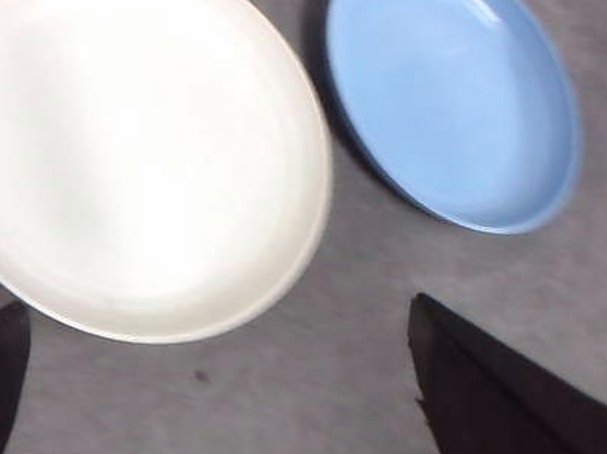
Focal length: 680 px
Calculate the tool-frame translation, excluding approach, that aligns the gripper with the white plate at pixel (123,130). 5.1 centimetres left and 3.9 centimetres down
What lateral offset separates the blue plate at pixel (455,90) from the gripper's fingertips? 15.7 centimetres right
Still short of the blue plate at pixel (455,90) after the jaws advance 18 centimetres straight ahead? Yes
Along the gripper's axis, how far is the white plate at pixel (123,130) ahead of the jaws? Approx. 22.3 centimetres
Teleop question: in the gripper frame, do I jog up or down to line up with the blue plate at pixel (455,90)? Down
